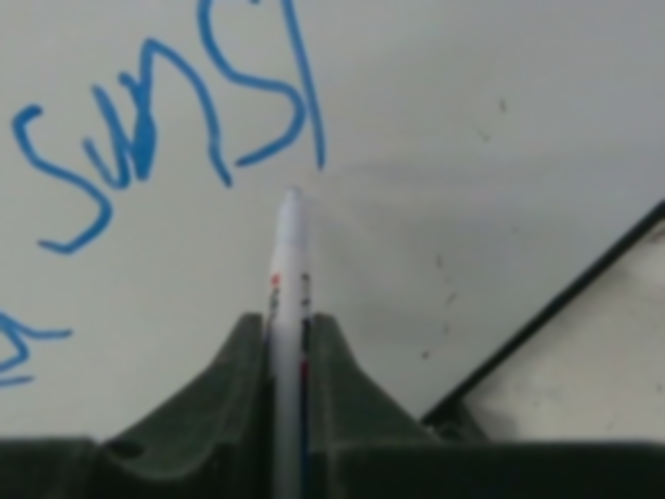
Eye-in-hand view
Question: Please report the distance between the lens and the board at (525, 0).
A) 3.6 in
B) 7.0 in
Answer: B

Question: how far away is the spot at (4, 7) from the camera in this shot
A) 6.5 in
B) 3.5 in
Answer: A

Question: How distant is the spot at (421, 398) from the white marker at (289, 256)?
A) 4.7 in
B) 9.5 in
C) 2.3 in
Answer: A

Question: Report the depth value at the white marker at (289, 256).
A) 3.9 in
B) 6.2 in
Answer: B

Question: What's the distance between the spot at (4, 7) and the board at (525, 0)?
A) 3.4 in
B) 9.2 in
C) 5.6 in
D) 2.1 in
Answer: C

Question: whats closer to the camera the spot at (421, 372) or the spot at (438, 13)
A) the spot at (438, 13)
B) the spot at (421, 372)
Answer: A

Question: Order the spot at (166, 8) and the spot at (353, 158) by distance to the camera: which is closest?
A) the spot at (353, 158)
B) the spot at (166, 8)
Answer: B

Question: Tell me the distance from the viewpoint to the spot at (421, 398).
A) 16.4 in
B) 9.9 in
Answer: B

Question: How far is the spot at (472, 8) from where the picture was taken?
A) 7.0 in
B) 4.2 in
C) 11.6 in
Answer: A

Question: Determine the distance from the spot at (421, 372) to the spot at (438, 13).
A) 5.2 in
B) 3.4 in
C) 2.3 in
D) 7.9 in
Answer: A

